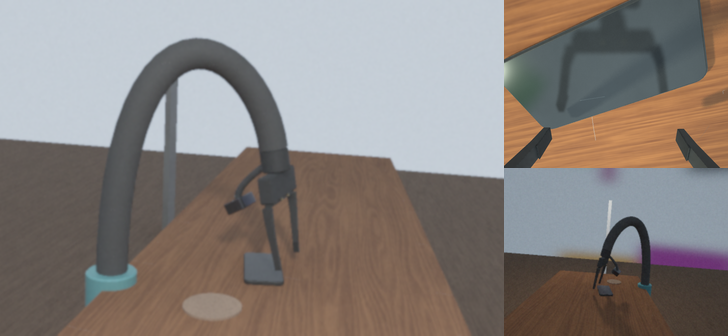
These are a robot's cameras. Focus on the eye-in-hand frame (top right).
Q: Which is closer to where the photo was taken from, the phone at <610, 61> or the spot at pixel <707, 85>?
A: the phone at <610, 61>
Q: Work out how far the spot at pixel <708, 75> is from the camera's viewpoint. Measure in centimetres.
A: 12.5 cm
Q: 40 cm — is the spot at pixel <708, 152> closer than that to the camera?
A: yep
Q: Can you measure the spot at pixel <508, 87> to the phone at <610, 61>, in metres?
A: 0.086 m
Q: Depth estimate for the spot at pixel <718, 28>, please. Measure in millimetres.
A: 106 mm
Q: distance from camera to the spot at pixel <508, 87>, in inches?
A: 4.8 in
